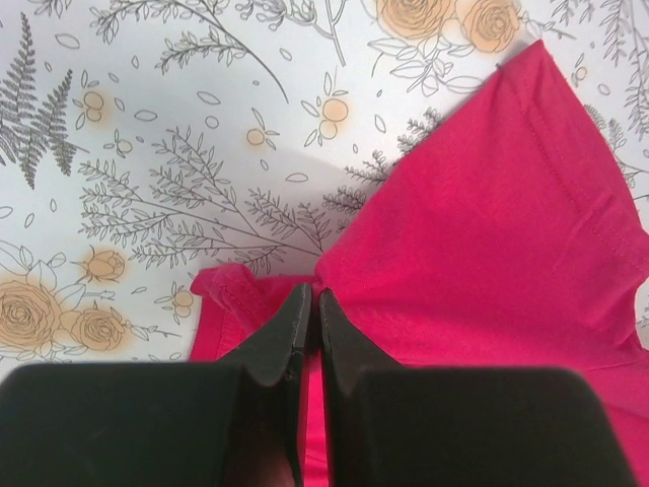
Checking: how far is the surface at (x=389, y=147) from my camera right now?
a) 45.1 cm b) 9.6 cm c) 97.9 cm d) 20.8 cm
d) 20.8 cm
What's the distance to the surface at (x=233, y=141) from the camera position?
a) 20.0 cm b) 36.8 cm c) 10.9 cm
a) 20.0 cm
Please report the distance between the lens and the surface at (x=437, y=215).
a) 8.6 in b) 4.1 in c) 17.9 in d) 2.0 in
a) 8.6 in
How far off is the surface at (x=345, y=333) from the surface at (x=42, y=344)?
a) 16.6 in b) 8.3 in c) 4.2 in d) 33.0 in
b) 8.3 in
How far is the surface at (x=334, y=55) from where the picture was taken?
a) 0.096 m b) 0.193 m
b) 0.193 m
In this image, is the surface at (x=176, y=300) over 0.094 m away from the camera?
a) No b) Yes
b) Yes
